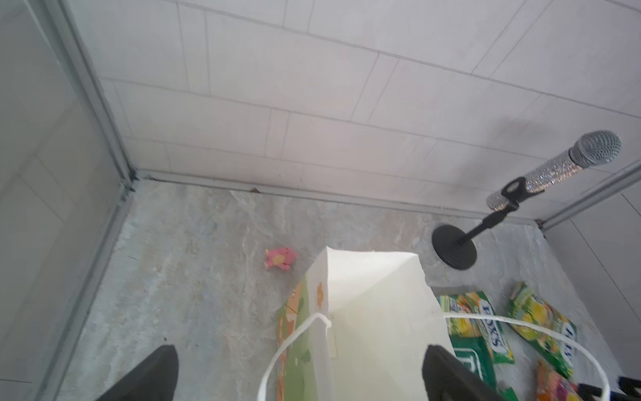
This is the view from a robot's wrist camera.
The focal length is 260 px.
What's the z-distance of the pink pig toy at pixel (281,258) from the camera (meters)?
0.503 meters.

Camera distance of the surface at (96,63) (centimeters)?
I'd say 39.0 centimeters.

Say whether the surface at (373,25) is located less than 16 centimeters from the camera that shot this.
No.

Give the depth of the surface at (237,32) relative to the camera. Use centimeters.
38.3 centimeters from the camera.

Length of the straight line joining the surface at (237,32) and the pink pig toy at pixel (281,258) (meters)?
I get 0.365 meters.

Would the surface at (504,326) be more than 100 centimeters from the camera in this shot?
No.

